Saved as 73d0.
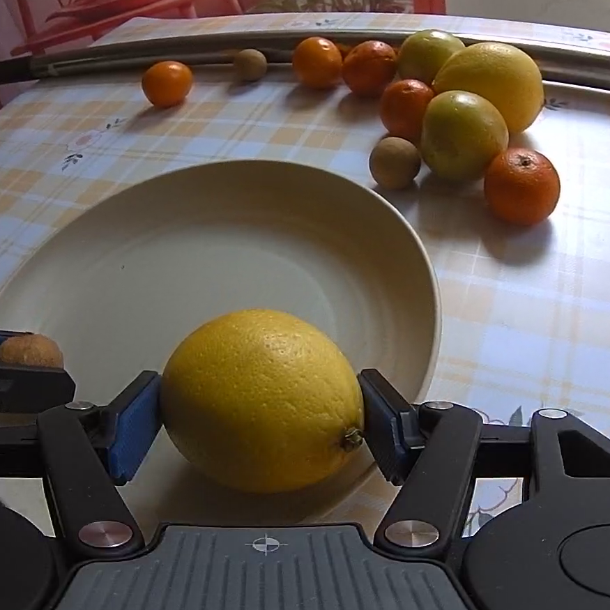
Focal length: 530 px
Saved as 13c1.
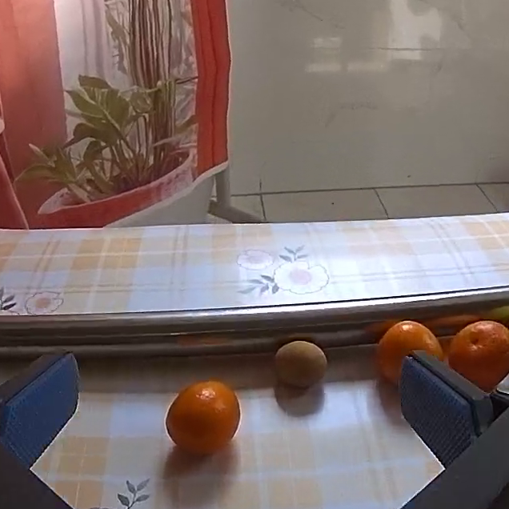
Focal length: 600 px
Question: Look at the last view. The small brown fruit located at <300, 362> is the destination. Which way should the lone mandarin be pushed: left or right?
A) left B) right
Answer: B)

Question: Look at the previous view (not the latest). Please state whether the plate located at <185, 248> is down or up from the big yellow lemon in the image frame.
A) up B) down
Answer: A)

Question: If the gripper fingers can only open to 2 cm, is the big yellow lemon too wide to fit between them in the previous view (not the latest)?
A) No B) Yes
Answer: B)

